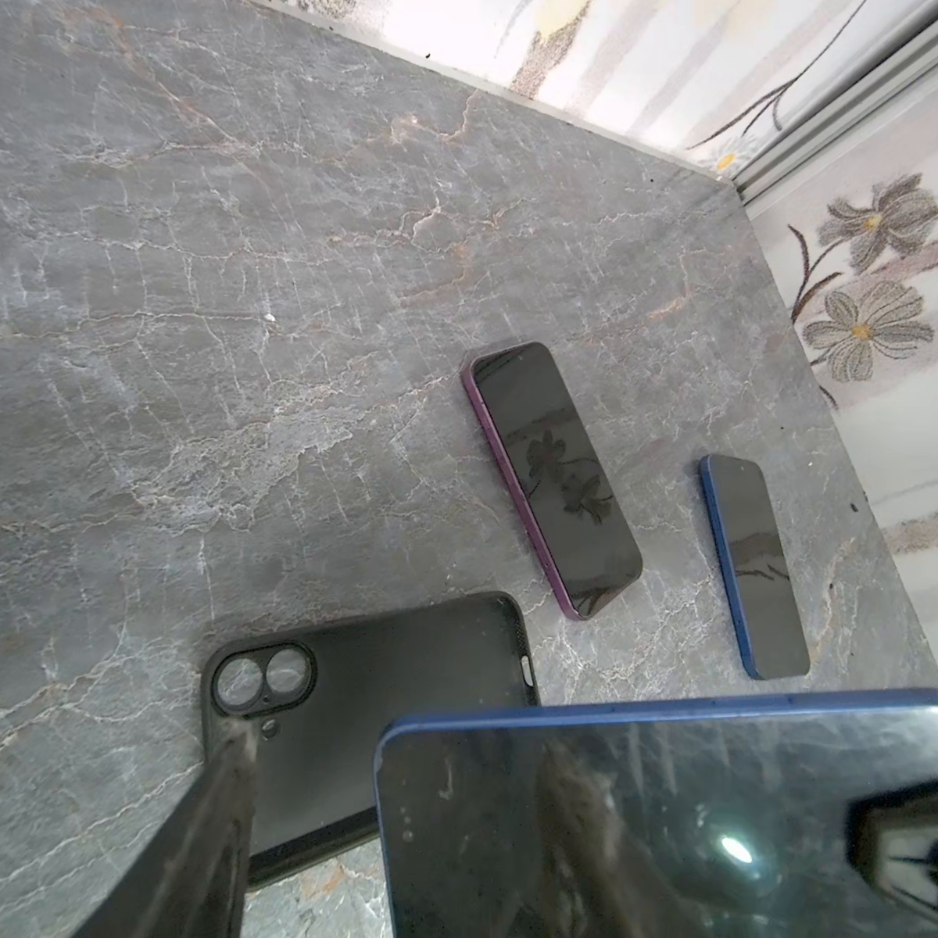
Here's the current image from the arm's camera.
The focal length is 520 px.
**Question:** After turning this image 90 degrees to the right, is the blue phone seen at column 663, row 818 in the top or bottom half?
A: bottom
B: top
**Answer:** A: bottom

**Question:** If air were blown at the blue phone seen at column 663, row 818 from the outside inward toward the photo's middle, which way would the blue phone seen at column 663, row 818 be pushed, left or right?
A: right
B: left
**Answer:** B: left

